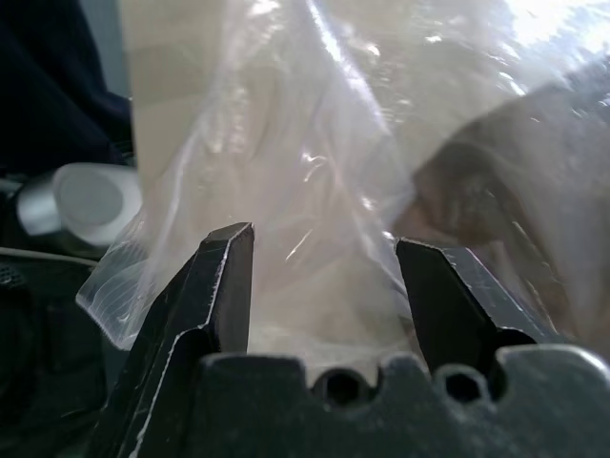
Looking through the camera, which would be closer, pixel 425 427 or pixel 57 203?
pixel 425 427

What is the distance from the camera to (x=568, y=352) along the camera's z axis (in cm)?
6.0

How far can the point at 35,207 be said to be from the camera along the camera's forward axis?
14.27 inches

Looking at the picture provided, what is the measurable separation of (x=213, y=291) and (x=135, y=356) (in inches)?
0.64

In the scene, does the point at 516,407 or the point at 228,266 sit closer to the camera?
the point at 516,407

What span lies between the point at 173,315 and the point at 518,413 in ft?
0.179

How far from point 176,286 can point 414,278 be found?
58 mm

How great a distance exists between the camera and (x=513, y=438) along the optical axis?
49 millimetres

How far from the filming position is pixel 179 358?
60mm

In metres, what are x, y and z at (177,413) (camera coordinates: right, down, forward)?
(-0.020, 0.030, 0.061)

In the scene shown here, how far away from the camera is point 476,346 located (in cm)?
6.7

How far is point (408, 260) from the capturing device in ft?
0.328

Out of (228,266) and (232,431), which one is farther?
(228,266)

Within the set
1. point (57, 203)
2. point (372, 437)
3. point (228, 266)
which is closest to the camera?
point (372, 437)

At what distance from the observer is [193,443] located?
4.9 centimetres

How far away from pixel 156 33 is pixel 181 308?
218 mm

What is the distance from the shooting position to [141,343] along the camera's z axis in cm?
6.2

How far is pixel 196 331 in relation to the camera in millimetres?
61

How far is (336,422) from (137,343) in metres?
0.035

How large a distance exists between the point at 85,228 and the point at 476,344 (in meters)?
0.393

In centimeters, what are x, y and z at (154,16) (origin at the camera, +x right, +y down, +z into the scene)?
(-9.0, -13.1, 22.9)

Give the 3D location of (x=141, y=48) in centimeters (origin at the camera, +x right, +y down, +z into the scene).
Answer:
(-9.7, -10.9, 22.4)

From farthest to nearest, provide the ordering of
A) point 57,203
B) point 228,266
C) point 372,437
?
point 57,203 → point 228,266 → point 372,437
